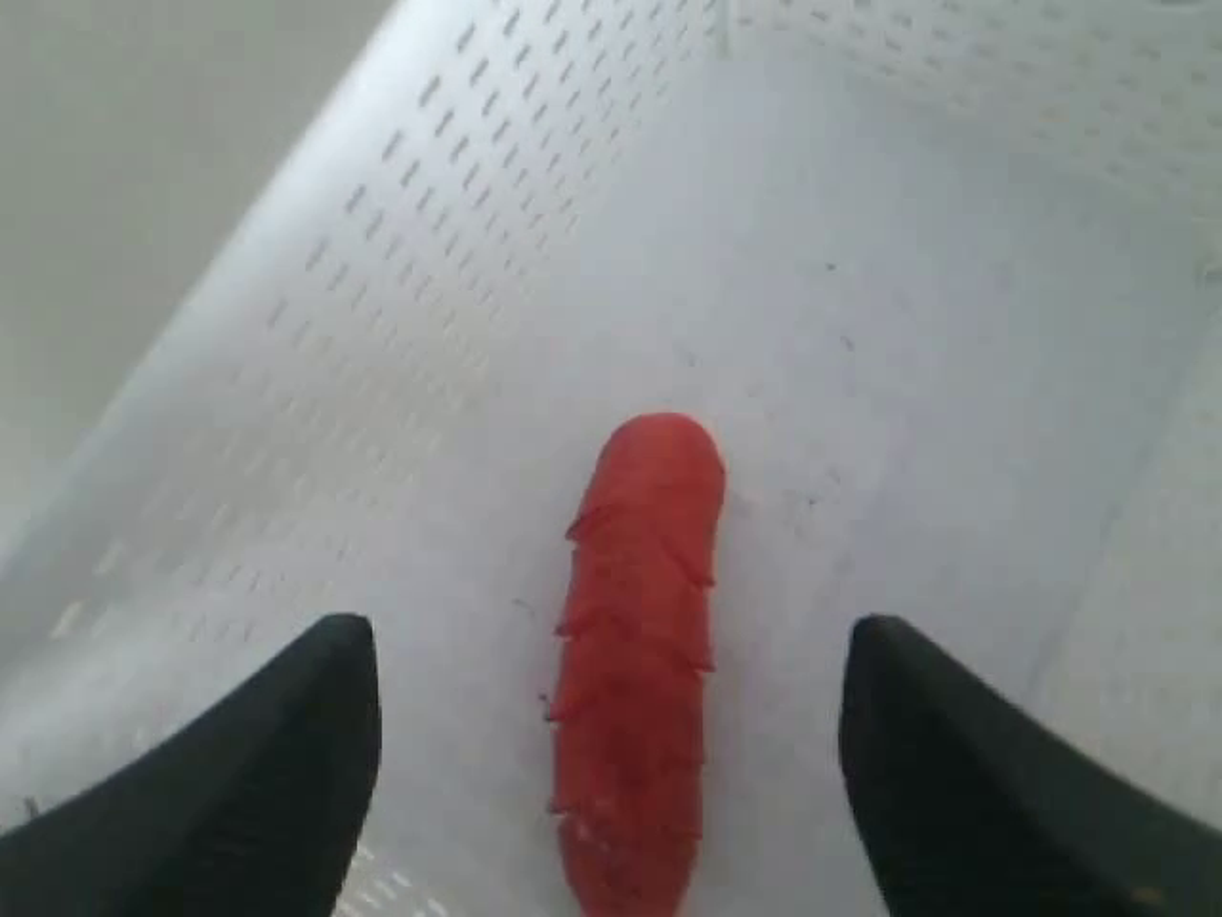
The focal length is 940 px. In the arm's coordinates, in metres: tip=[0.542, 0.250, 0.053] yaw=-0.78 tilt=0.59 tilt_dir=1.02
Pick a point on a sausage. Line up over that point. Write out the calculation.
Sausage: pixel (640, 518)
Going straight down, the gripper lands at: (650, 668)
Gap right in the image ≈ -0.003 m
Gap up in the image ≈ 0.027 m
Image right, in the arm's axes = (cos(yaw), sin(yaw)) = (cos(-0.78), sin(-0.78)) = (0.711, -0.703)
Image up, in the arm's axes = (-sin(yaw), cos(yaw)) = (0.703, 0.711)
Move = gap right × image right + gap up × image up = -0.003 × (0.711, -0.703) + 0.027 × (0.703, 0.711) = (0.017, 0.021) m
New position = tip + move = (0.542, 0.250) + (0.017, 0.021) = (0.559, 0.271) m
Length of the move = √(0.017² + 0.021²) = 0.027 m
Lined up to begin with (within 0.02 m)? 0.027 ≥ 0.02, so no
